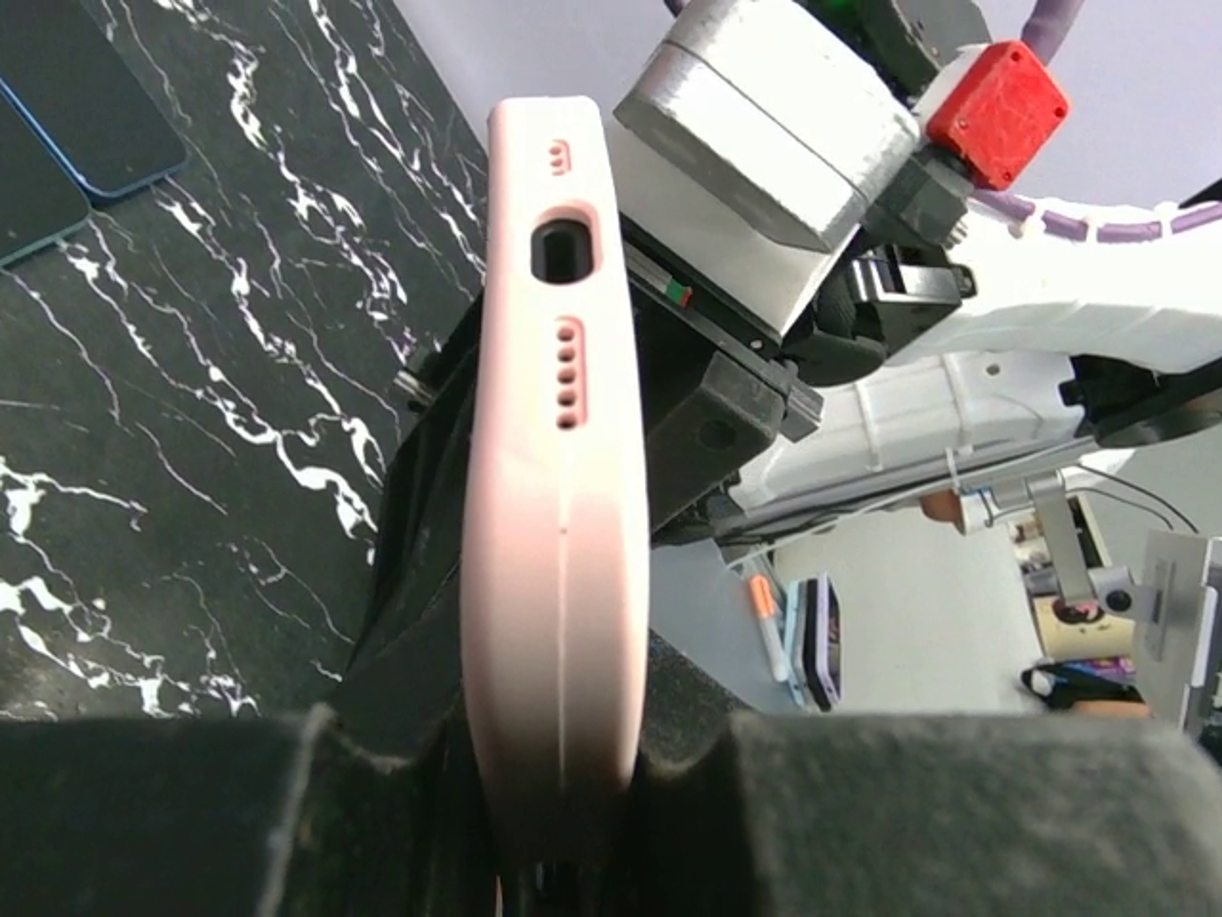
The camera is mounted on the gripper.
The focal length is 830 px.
**Longest visible extent of the pink phone case, in cm?**
7.9 cm

**Ignore everything else; how wide is the pink phone case, in cm?**
1.3 cm

